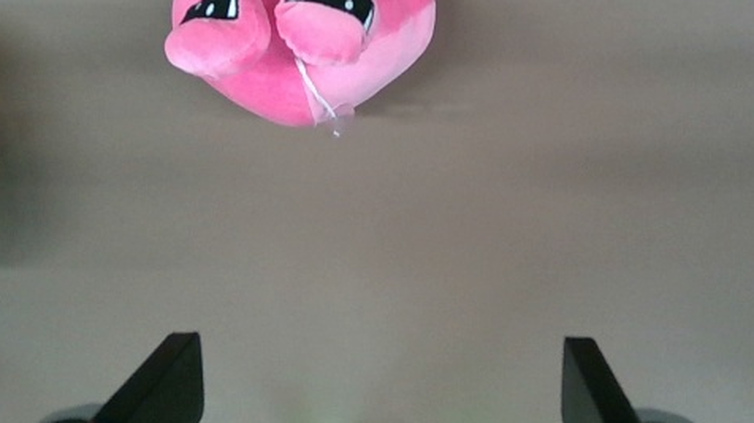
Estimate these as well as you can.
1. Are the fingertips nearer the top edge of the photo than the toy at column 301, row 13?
No.
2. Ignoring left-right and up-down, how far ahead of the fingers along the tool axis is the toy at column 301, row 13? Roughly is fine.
The toy at column 301, row 13 is 18 cm ahead.
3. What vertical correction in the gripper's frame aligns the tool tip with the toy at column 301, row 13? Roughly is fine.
The gripper should go 10 cm up.
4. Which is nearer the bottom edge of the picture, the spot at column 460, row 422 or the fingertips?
The spot at column 460, row 422 is nearer the bottom of the picture than the fingertips.
